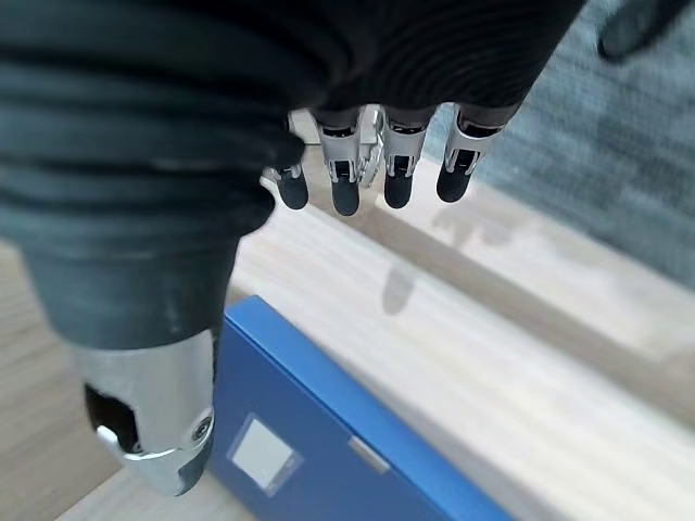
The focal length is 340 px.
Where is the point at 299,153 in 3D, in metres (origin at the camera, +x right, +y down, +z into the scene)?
(-0.006, -0.024, 0.067)

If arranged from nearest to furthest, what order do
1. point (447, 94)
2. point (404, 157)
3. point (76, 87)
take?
1. point (76, 87)
2. point (447, 94)
3. point (404, 157)

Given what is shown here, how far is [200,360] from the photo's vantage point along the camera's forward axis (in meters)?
0.068

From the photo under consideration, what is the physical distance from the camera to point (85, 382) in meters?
0.063

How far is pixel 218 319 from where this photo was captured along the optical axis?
0.225 ft

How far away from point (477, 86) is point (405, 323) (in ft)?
0.579

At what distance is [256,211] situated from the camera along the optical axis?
0.200 ft

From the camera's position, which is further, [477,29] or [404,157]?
[404,157]

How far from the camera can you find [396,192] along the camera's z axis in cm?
18.1

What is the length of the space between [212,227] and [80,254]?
19 millimetres

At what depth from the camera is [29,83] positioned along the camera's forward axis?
0.132 feet

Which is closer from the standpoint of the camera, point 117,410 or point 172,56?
point 172,56

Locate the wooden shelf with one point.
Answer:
[510,358]

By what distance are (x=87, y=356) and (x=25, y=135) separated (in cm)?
3.5

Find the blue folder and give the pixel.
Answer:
(327, 433)

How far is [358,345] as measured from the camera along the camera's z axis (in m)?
0.236

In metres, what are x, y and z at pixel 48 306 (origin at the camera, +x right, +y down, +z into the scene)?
(-0.045, 0.005, 0.055)

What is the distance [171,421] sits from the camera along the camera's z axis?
0.071 m

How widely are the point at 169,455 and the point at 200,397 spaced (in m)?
0.015
